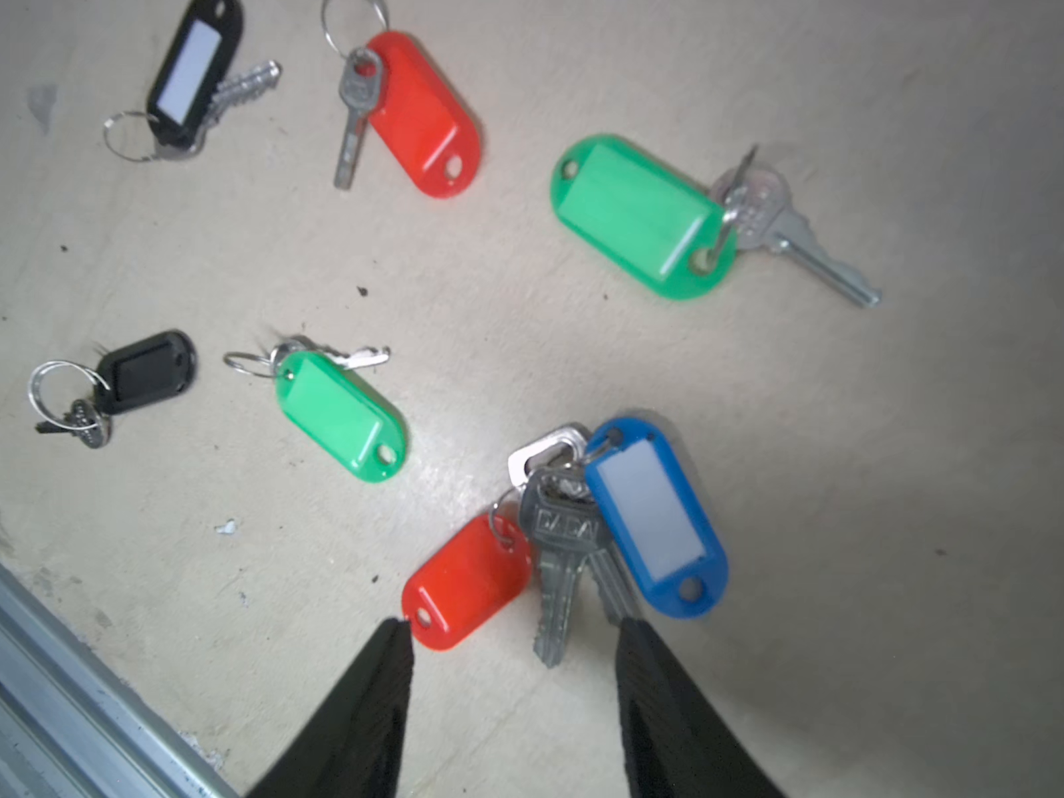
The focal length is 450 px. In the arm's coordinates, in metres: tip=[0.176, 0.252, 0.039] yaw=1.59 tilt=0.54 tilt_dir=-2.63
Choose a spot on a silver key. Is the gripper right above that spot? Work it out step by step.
Silver key: pixel (363, 70)
Where the gripper would land: (544, 592)
Gap right in the image ≈ -0.052 m
Gap up in the image ≈ 0.138 m
Image right, in the arm's axes = (cos(yaw), sin(yaw)) = (cos(1.59), sin(1.59)) = (-0.019, 1.000)
Image up, in the arm's axes = (-sin(yaw), cos(yaw)) = (-1.000, -0.019)
Move = gap right · image right + gap up · image up = -0.052 · (-0.019, 1.000) + 0.138 · (-1.000, -0.019) = (-0.137, -0.055) m
New position = tip + move = (0.176, 0.252) + (-0.137, -0.055) = (0.039, 0.197) m
Distance to move = √((-0.137)² + (-0.055)²) = 0.148 m
Lined up (within 0.02 m)? 0.148 ≥ 0.02, so no
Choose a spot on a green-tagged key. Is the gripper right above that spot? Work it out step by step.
Green-tagged key: pixel (660, 228)
Where the gripper would land: (544, 592)
Gap right in the image ≈ 0.030 m
Gap up in the image ≈ 0.087 m
Image right, in the arm's axes = (cos(yaw), sin(yaw)) = (cos(1.59), sin(1.59)) = (-0.019, 1.000)
Image up, in the arm's axes = (-sin(yaw), cos(yaw)) = (-1.000, -0.019)
Move = gap right · image right + gap up · image up = 0.030 · (-0.019, 1.000) + 0.087 · (-1.000, -0.019) = (-0.088, 0.028) m
New position = tip + move = (0.176, 0.252) + (-0.088, 0.028) = (0.088, 0.280) m
Distance to move = √((-0.088)² + 0.028²) = 0.092 m
Lined up (within 0.02 m)? 0.092 ≥ 0.02, so no
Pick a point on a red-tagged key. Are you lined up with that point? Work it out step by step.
Red-tagged key: pixel (421, 120)
Where the gripper would land: (544, 592)
Gap right in the image ≈ -0.034 m
Gap up in the image ≈ 0.122 m
Image right, in the arm's axes = (cos(yaw), sin(yaw)) = (cos(1.59), sin(1.59)) = (-0.019, 1.000)
Image up, in the arm's axes = (-sin(yaw), cos(yaw)) = (-1.000, -0.019)
Move = gap right · image right + gap up · image up = -0.034 · (-0.019, 1.000) + 0.122 · (-1.000, -0.019) = (-0.121, -0.036) m
New position = tip + move = (0.176, 0.252) + (-0.121, -0.036) = (0.055, 0.216) m
Distance to move = √((-0.121)² + (-0.036)²) = 0.126 m
Lined up (within 0.02 m)? 0.126 ≥ 0.02, so no
